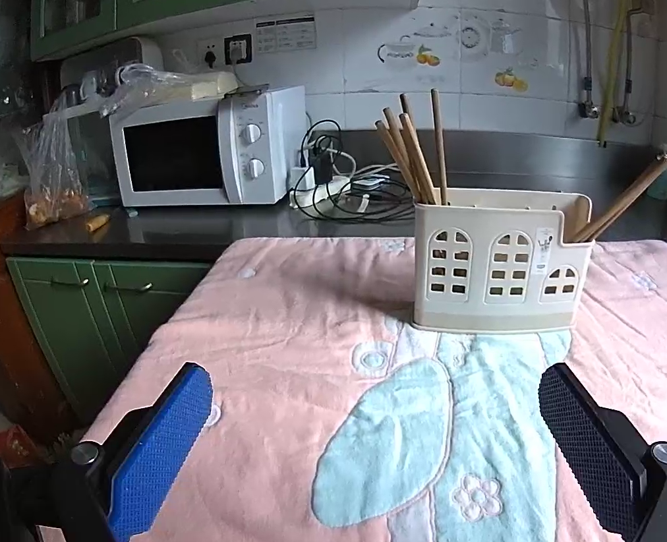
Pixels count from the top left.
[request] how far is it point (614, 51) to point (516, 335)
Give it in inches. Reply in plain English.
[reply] The real-world distance between point (614, 51) and point (516, 335) is approximately 40.1 in.
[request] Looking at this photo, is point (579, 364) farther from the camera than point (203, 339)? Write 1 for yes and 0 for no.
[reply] 0
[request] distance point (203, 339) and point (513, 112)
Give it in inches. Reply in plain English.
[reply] As the crow flies, point (203, 339) to point (513, 112) is 40.4 in.
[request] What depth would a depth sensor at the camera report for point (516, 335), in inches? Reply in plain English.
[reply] From the lens, point (516, 335) is about 16.0 in away.
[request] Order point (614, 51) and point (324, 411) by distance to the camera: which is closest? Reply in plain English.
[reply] Between point (324, 411) and point (614, 51), the nearer to the camera turns out to be point (324, 411).
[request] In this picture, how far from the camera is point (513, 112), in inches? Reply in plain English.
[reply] The depth of point (513, 112) is 40.2 in.
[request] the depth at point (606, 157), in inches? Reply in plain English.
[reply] The depth of point (606, 157) is 39.4 in.
